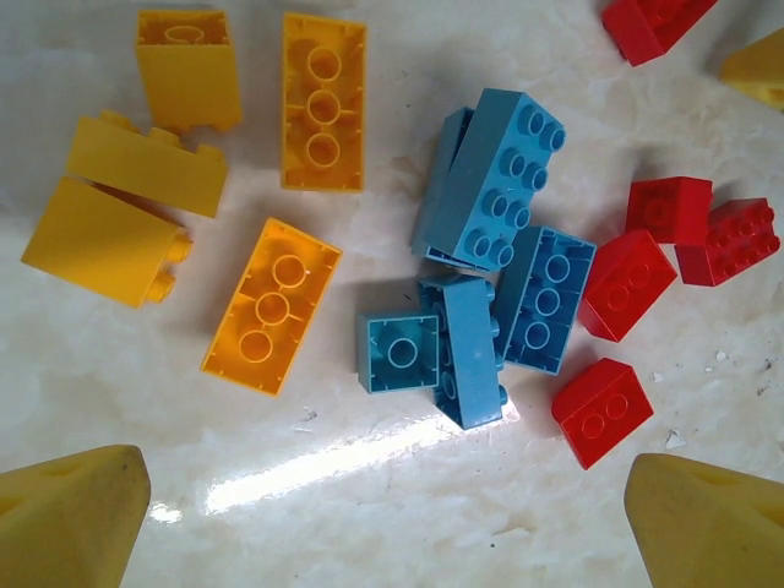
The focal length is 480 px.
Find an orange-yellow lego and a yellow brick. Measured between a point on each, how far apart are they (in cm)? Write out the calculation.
Orange-yellow lego: pixel (186, 60), depth ~ 16.2 cm
Yellow brick: pixel (151, 168), depth ~ 16.0 cm
Offset in the image plane ~ 3.9 cm
Depth offset = 16.2 - 16.0 = 0.2 cm
Total distance = sqrt(offset in the image plane**2 + depth offset**2) = sqrt(3.9**2 + 0.2**2) = 3.9 cm
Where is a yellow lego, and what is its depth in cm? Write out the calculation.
Position in the image: (322, 152)
Opposite edges: (282, 102), (363, 103)
Size in the image = sqrt((363 - 282)**2 + (103 - 102)**2) = 81 px
True size ~ 3.1 cm
Distance = focal length * true size / size in the image = 480 * 3.1 / 81 = 18.4 cm
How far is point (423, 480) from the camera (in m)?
0.239
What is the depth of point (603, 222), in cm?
25.0
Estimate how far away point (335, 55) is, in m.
0.184
